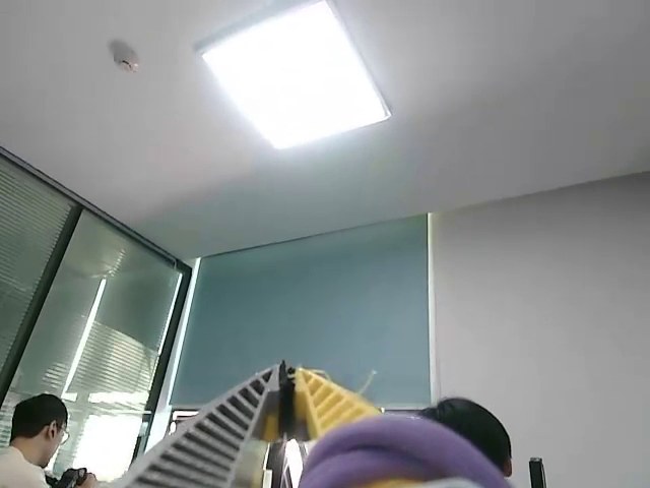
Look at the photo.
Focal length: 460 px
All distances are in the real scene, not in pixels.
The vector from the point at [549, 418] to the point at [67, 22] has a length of 274.8 centimeters.
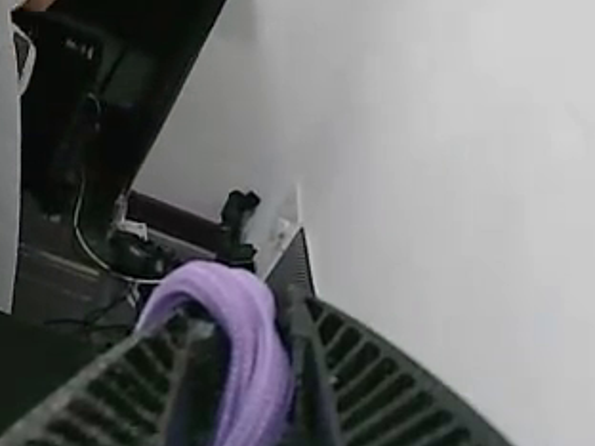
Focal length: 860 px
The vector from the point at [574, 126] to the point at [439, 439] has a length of 99.0 centimeters.
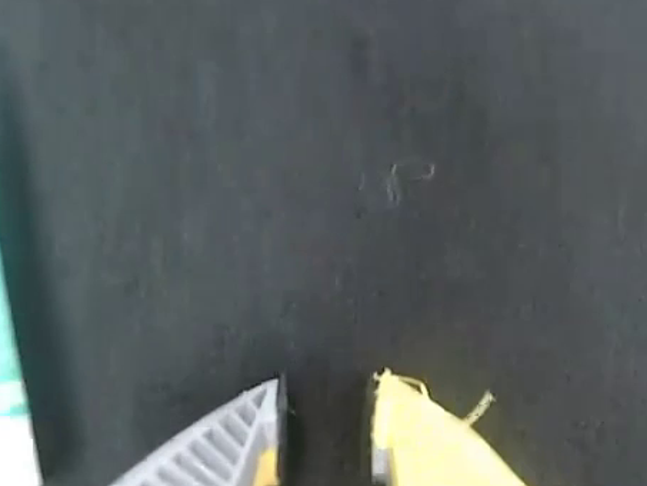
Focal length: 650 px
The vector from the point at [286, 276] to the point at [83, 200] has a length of 5.2 centimeters.
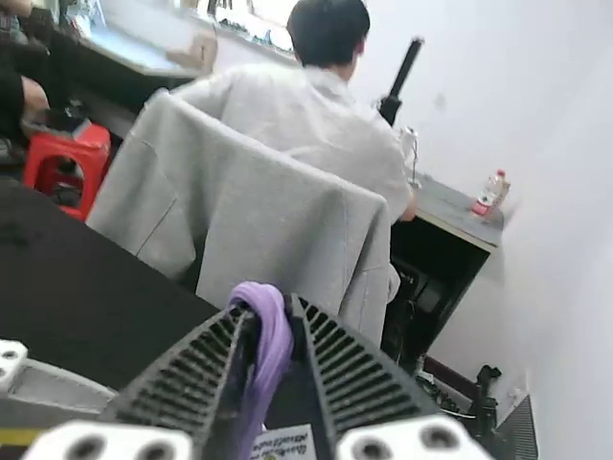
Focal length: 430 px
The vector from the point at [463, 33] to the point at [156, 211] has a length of 174.7 centimeters.
